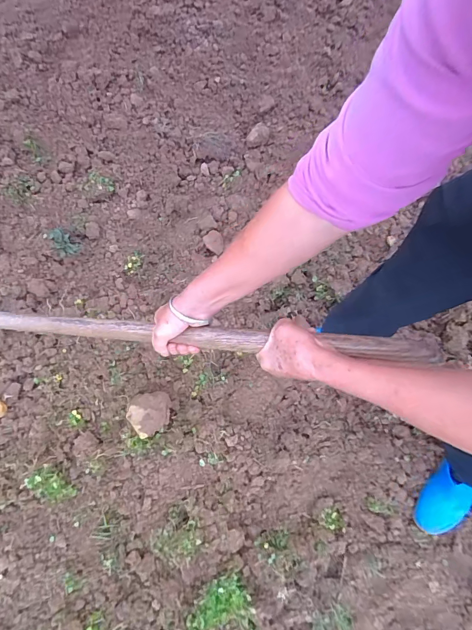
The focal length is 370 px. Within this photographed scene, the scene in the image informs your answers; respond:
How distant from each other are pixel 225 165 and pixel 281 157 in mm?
174

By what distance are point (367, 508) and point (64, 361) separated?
2.789ft

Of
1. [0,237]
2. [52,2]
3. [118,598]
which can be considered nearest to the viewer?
[118,598]

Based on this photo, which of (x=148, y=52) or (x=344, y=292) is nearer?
(x=344, y=292)

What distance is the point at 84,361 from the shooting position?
936 mm

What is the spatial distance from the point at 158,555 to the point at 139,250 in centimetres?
76.5

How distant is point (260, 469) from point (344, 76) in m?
1.288

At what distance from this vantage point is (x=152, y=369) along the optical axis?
3.138 ft

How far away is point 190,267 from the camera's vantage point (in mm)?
1014

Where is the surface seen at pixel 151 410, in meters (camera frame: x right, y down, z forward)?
(-0.205, 0.225, 0.871)

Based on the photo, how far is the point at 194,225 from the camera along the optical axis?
105.3 cm

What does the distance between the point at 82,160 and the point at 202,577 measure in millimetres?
1145

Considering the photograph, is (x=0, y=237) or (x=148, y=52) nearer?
(x=0, y=237)

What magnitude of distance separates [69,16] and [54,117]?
381 millimetres

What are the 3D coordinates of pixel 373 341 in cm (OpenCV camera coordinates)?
(14.6, 2.7, 41.0)

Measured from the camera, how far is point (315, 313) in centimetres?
98.4

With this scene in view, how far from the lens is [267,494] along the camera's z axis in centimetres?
95.4

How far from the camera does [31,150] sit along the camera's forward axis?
100.9 centimetres

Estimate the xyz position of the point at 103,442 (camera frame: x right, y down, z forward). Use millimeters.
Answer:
(-338, 318, 917)

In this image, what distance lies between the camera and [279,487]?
967mm

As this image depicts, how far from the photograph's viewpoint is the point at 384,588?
3.104 ft

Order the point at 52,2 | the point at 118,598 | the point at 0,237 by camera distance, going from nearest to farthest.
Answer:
the point at 118,598, the point at 0,237, the point at 52,2
